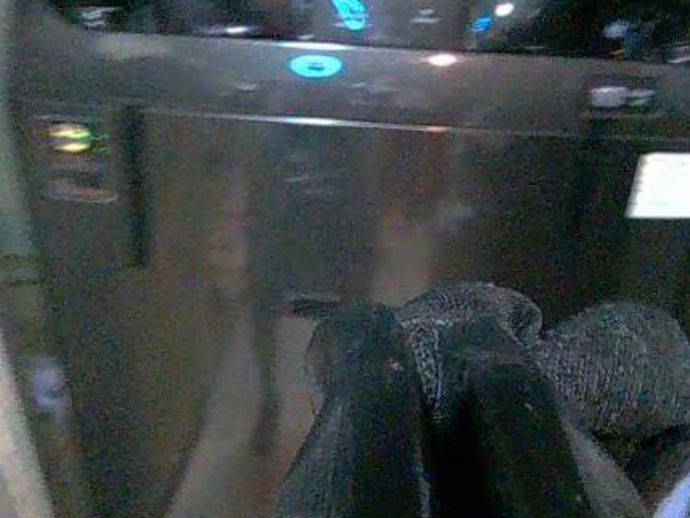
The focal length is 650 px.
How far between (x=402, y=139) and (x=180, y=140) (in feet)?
0.453

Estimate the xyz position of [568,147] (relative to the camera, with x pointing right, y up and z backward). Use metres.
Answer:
(0.141, 0.070, -0.409)

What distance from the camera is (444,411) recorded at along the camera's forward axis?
0.075m

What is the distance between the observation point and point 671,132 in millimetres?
405

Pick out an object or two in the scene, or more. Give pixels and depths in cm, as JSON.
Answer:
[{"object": "dark grey knitted garment", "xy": [599, 374], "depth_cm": 9.6}]

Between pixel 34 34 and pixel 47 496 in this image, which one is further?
pixel 47 496

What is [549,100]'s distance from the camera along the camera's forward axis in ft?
1.314

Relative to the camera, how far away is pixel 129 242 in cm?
44.5

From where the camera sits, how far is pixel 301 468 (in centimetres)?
6.8

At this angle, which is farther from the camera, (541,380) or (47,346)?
(47,346)

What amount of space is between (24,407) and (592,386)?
551 mm

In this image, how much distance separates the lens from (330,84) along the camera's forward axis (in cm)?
40.3

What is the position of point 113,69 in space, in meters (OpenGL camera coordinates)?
(-0.139, 0.113, -0.405)

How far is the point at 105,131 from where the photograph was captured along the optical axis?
417 millimetres

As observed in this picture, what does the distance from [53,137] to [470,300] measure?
1.263 feet

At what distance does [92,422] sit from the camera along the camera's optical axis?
528mm

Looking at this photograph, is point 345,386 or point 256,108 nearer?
point 345,386

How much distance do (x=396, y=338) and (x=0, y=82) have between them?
0.419 m
